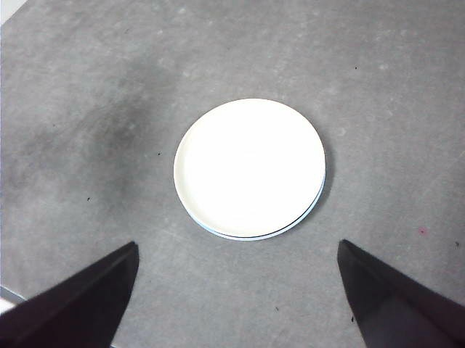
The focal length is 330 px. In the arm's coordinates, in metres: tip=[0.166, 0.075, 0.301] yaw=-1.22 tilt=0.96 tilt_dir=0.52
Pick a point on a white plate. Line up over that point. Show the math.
White plate: pixel (249, 161)
Spot straight below the gripper: (295, 337)
Error right in the image ≈ -0.045 m
Error up in the image ≈ 0.226 m
Image right, in the arm's axes = (cos(yaw), sin(yaw)) = (cos(-1.22), sin(-1.22)) = (0.344, -0.939)
Image up, in the arm's axes = (-sin(yaw), cos(yaw)) = (0.939, 0.344)
Move = error right · image right + error up · image up = -0.045 · (0.344, -0.939) + 0.226 · (0.939, 0.344) = (0.197, 0.120) m
Target = tip + move = (0.166, 0.075) + (0.197, 0.120) = (0.363, 0.195) m
Distance to move = √(0.197² + 0.120²) = 0.231 m
Lined up already (within 0.02 m)? 0.231 ≥ 0.02, so no
